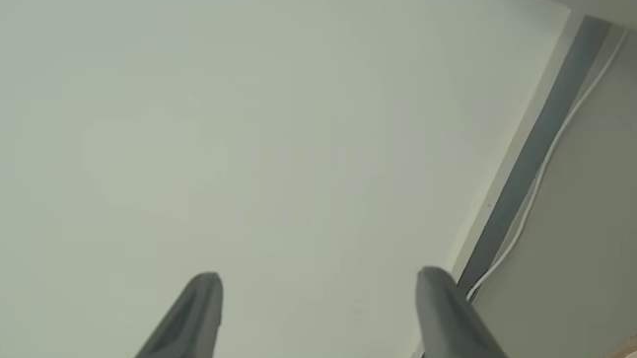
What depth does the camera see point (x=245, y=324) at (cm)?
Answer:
I'd estimate 82.5 cm.
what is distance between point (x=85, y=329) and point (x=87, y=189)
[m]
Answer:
Straight line: 0.261 m.
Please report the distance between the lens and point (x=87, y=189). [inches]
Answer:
Approximately 26.0 in.
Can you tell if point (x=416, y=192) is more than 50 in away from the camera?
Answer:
no
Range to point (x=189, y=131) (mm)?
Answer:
654 mm.
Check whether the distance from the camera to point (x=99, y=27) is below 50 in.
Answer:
yes
